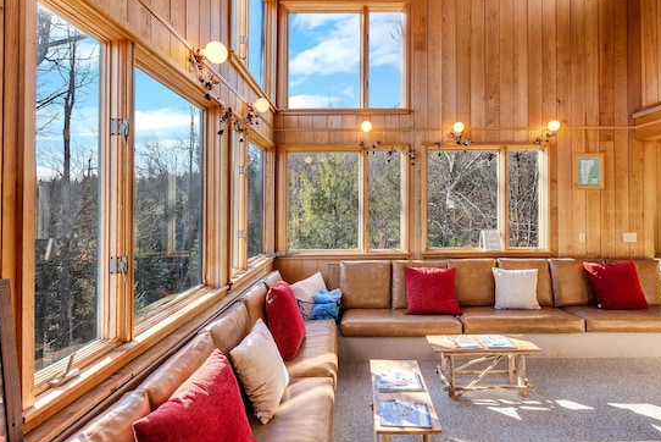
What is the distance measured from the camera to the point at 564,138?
180 inches

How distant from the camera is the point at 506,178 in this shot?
469 centimetres

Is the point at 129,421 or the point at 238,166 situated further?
the point at 238,166

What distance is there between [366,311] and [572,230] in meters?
2.81

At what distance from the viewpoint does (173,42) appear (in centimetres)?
212

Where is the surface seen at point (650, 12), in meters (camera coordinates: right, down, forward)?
(3.76, -2.44, 4.23)

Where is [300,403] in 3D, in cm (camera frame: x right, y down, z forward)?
(-15, 96, 208)

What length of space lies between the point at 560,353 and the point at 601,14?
13.4ft

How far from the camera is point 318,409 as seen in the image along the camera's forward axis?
79.2 inches

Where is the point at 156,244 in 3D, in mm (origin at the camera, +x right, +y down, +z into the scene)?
(-952, 129, 2200)

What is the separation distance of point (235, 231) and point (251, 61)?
1.71m

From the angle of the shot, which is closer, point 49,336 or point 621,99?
point 49,336

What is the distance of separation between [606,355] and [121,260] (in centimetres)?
420

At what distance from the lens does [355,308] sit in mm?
4086

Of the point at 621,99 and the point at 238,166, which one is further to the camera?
the point at 621,99

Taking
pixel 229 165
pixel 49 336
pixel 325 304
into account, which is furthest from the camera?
pixel 325 304

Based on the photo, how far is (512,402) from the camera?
9.38 feet

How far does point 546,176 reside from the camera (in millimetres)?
4616

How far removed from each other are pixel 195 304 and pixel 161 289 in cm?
24

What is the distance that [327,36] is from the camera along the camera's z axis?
15.7ft

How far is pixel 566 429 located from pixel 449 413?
74cm

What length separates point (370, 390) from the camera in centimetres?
311

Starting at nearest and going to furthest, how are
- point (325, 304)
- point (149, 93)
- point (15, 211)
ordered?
point (15, 211) → point (149, 93) → point (325, 304)
